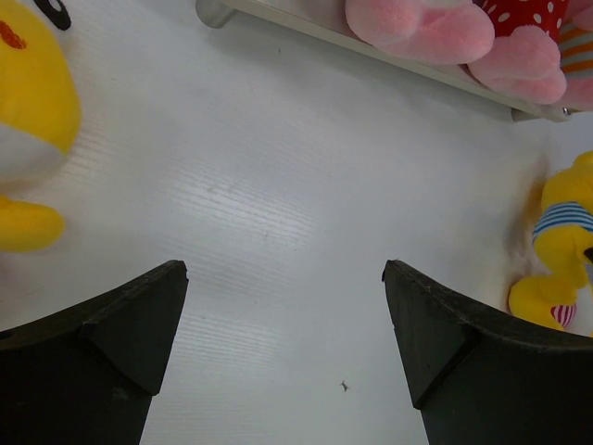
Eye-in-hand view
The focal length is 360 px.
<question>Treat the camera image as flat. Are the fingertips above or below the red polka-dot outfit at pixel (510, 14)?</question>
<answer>below</answer>
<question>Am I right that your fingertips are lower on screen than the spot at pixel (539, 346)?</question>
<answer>no</answer>
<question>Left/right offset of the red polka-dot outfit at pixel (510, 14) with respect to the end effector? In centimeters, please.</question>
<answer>17.2 centimeters to the right</answer>
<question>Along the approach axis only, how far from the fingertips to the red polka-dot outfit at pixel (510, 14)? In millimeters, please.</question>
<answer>225 millimeters</answer>
